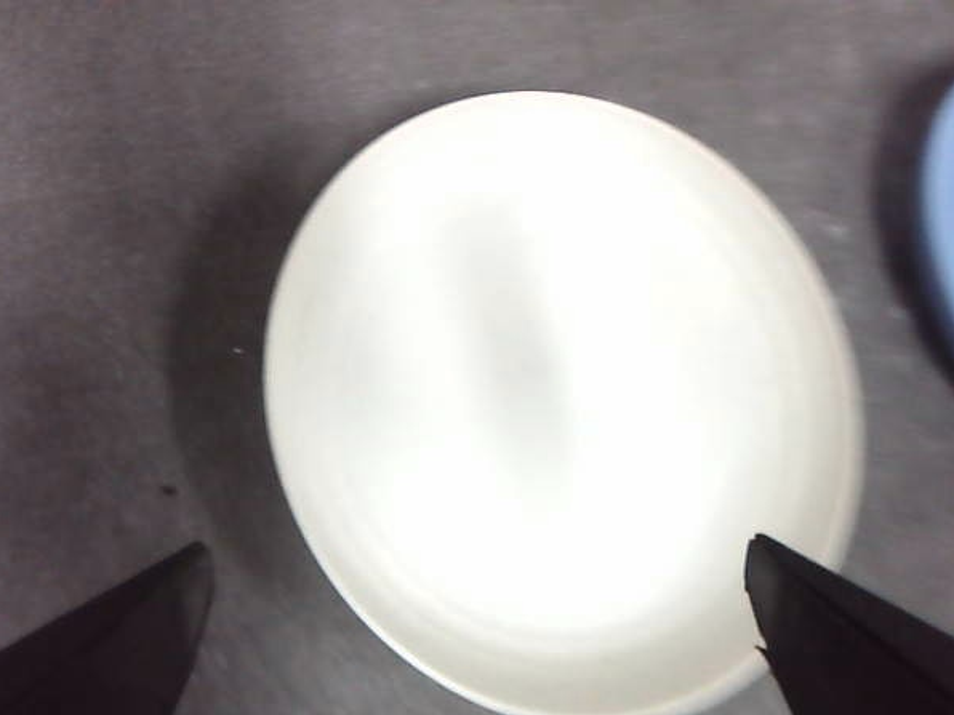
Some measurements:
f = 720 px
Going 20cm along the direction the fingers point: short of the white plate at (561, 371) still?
No.
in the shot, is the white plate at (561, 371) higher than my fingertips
Yes.
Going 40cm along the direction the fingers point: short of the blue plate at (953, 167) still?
No.
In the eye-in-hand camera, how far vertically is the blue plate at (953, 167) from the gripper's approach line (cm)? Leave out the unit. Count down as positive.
-4.9
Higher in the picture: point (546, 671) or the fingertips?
The fingertips.
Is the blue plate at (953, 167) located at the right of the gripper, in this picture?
Yes.
